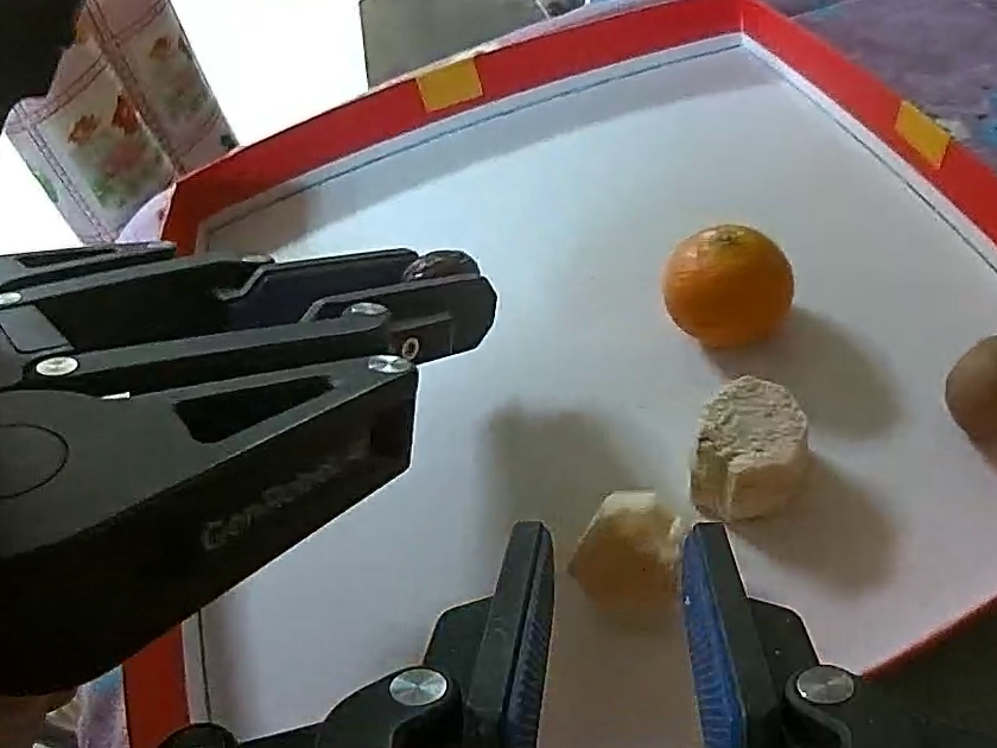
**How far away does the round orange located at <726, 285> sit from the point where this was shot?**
Looks like 17.8 centimetres.

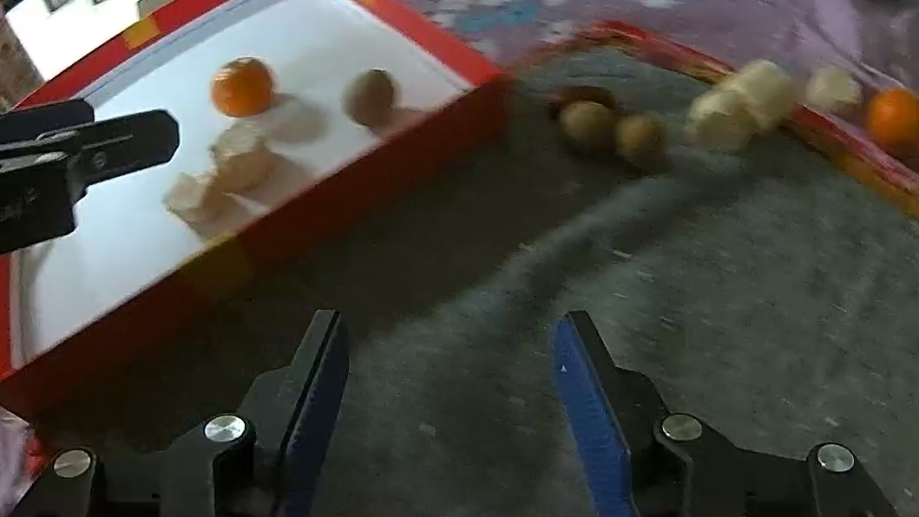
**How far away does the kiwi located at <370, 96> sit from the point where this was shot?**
Looks like 23.1 centimetres.

